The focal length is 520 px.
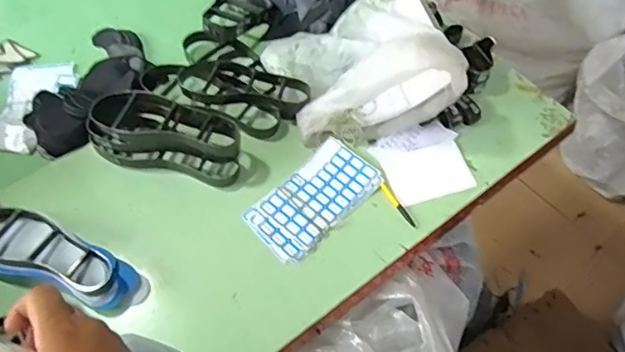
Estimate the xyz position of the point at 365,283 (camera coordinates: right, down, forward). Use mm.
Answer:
(85, 174, 846)

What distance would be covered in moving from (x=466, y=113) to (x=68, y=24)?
873 millimetres

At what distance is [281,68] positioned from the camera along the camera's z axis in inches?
40.49

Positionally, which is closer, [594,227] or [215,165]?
[215,165]

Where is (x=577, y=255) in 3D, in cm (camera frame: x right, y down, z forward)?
(85.1, 25.4, 167.6)

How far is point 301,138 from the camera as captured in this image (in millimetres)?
994

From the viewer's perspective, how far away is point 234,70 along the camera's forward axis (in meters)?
1.041

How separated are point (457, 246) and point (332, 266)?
0.991 ft

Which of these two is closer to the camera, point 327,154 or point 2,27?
point 327,154

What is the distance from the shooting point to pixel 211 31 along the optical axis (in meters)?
1.105

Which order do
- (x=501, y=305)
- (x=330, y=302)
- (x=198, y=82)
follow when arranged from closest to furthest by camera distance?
(x=330, y=302) < (x=198, y=82) < (x=501, y=305)

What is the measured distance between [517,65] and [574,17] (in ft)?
0.738

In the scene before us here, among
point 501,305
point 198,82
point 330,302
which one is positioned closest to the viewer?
point 330,302

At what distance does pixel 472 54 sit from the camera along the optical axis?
105.7cm

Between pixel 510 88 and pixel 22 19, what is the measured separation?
105.3 centimetres

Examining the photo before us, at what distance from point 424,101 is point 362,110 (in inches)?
4.71

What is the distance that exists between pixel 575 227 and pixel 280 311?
130.5 centimetres

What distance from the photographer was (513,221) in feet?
5.850

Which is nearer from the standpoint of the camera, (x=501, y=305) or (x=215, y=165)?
(x=215, y=165)

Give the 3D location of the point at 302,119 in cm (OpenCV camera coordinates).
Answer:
(-1.8, -10.3, 96.5)

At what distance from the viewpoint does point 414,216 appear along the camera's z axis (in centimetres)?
91.0

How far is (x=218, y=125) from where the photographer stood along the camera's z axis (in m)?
0.946

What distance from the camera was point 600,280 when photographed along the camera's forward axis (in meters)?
1.608
